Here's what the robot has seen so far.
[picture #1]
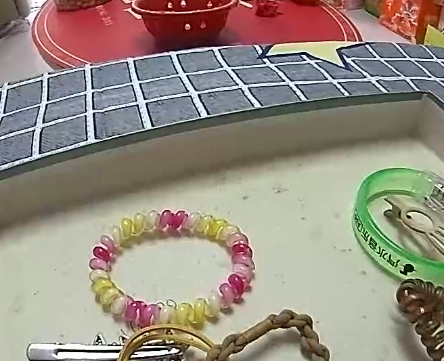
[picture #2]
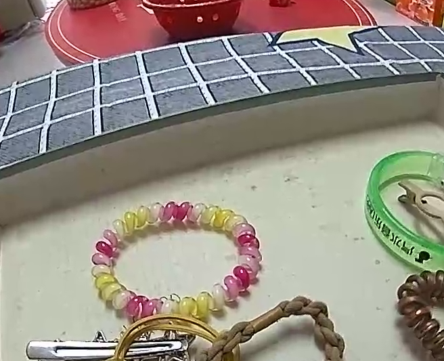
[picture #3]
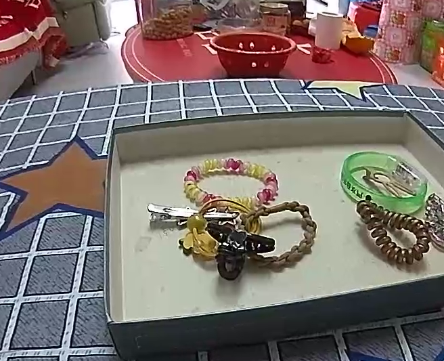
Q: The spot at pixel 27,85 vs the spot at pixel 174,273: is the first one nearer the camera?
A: No
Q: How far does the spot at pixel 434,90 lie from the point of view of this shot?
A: Approximately 55.3 cm
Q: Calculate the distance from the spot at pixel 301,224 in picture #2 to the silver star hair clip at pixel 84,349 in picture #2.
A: Approximately 11.0 cm
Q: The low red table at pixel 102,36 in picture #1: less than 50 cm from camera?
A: No
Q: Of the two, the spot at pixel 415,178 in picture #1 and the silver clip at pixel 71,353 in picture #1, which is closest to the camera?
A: The silver clip at pixel 71,353 in picture #1
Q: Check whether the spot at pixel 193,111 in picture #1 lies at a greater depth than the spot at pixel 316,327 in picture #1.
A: Yes
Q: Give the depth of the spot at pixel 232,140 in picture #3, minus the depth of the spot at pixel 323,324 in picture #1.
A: 21.8 cm
